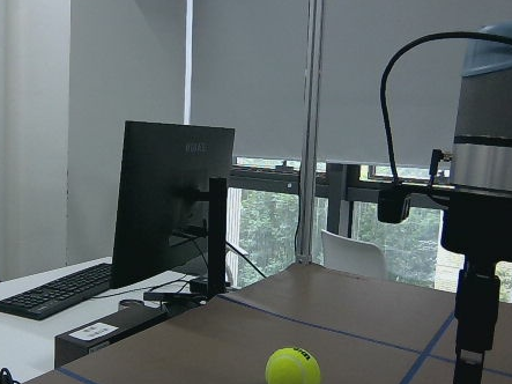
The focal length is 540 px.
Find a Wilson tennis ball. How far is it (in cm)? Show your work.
Position in the image: (292, 368)
Edges: (265, 374), (319, 374)
Apparent size = 319 − 265 = 54 px
True size ≈ 6.7 cm
Distance = focal length × true size ÷ apparent size = 540 × 6.7 ÷ 54 = 67.0 cm
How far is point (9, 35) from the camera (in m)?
2.453
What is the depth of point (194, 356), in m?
0.798
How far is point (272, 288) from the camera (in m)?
1.143
